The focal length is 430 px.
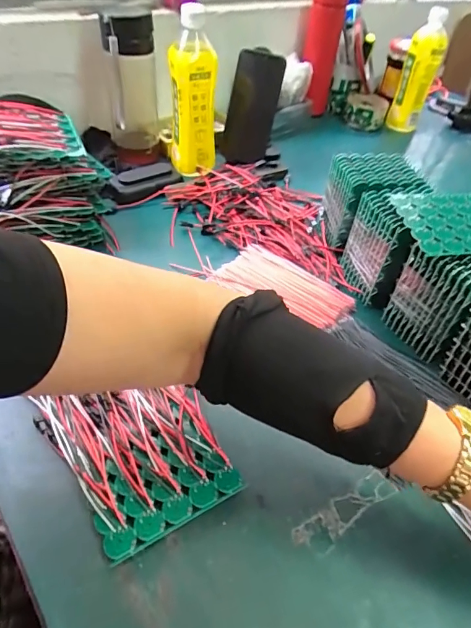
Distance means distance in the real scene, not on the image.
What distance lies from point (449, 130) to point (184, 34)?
2.160ft

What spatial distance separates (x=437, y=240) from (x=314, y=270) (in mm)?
165

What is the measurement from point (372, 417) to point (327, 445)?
0.042 meters

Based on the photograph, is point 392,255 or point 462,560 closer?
point 462,560

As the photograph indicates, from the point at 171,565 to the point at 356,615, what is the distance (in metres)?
0.128

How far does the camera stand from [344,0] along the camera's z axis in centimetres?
73.0

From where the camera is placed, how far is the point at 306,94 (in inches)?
31.85

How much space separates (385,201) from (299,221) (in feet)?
0.489

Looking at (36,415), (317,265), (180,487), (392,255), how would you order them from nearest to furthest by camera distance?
(180,487) < (36,415) < (392,255) < (317,265)

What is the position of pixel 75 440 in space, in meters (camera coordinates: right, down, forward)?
(-0.130, 0.102, 0.352)

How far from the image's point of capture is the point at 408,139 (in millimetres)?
923

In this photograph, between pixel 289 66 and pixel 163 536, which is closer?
pixel 163 536

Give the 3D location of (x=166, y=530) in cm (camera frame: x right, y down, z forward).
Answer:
(-4.9, 15.5, 30.7)

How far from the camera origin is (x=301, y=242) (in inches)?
22.20

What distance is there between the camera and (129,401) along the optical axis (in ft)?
1.223

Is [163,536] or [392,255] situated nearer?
[163,536]

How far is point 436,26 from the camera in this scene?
29.34 inches

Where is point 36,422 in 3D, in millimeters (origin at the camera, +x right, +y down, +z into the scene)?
(-167, 92, 365)

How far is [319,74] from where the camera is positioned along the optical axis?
81.2 centimetres

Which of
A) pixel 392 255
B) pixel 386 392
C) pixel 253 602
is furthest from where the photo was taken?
pixel 392 255

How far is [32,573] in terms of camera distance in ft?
0.938

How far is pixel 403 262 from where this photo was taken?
0.440 m

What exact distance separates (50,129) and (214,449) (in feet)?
1.373
